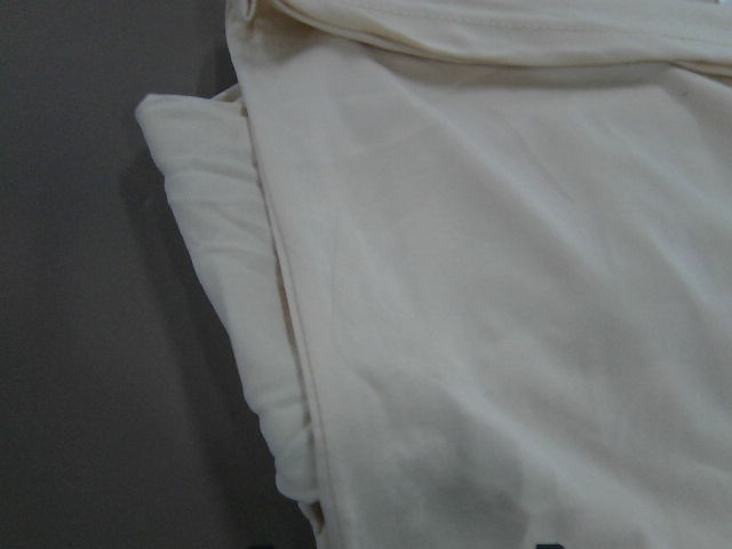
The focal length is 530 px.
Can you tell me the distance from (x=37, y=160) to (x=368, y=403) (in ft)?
0.46

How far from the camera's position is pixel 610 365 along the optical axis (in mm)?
183

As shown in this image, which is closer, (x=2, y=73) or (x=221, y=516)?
(x=221, y=516)

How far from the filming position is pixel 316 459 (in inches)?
5.67

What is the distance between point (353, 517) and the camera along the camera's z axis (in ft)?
0.47

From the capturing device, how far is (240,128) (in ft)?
0.57

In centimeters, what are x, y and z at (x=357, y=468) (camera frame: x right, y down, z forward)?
(-0.3, 5.3, 14.7)

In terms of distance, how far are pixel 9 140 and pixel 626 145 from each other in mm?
226

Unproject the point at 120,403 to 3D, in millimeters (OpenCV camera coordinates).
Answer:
(-78, 40, 168)

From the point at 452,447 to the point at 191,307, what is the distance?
0.10m

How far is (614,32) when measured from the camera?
225 mm

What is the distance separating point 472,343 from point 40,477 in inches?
5.55

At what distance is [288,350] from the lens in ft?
0.50

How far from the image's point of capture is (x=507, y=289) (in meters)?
0.19

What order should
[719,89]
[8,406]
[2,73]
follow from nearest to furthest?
[8,406]
[2,73]
[719,89]

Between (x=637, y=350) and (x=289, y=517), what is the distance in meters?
0.13

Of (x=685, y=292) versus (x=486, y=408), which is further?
(x=685, y=292)

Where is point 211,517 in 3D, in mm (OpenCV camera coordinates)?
(-48, 74, 164)

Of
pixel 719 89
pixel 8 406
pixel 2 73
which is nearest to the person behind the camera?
pixel 8 406

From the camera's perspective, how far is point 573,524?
6.41 inches

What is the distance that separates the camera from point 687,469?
17.8cm

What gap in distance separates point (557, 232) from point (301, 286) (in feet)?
0.32
